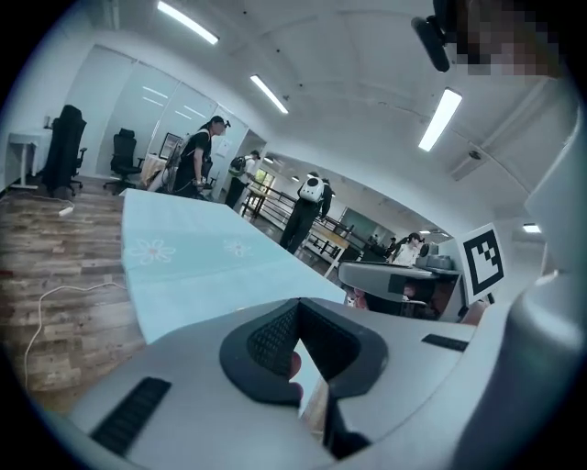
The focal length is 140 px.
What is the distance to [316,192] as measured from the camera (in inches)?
82.82

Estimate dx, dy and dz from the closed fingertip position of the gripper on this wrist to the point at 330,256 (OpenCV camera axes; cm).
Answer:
(96.6, 59.4, 355.0)

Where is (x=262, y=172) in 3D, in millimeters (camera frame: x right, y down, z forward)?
(-1280, -2429, 5186)

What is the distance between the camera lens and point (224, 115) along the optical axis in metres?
2.569

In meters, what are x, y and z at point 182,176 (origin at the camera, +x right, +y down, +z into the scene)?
(-1.313, -0.660, 1.298)

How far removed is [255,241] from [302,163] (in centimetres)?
386.8

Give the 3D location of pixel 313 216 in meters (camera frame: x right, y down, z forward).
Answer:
(0.315, -0.286, 2.342)

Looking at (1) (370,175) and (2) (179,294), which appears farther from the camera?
(1) (370,175)

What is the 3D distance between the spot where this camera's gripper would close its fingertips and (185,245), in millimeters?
545

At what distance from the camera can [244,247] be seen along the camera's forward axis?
2.244 feet

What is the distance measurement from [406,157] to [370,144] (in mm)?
923

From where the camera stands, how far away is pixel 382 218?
3874 mm

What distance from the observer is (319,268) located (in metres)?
2.824

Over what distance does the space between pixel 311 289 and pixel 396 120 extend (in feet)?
13.416

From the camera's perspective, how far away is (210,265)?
17.29 inches

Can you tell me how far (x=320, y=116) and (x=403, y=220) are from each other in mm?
3952

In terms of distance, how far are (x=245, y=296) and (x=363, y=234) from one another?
4.496 meters

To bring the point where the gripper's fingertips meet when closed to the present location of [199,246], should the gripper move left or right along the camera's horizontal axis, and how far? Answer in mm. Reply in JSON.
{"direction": "left", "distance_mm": 393}

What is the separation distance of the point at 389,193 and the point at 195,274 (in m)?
3.598

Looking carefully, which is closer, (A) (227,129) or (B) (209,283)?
(B) (209,283)

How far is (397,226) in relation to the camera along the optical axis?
3688 millimetres

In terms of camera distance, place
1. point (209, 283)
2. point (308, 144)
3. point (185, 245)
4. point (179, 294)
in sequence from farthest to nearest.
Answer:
point (308, 144)
point (185, 245)
point (209, 283)
point (179, 294)

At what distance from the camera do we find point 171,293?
0.265 metres

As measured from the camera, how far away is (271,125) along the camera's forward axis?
3.740 metres

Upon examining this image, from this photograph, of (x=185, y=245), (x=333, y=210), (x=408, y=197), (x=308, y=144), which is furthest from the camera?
(x=333, y=210)

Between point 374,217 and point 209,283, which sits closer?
point 209,283

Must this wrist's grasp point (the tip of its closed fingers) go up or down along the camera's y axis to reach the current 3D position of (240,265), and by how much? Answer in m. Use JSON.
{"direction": "down", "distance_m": 0.081}
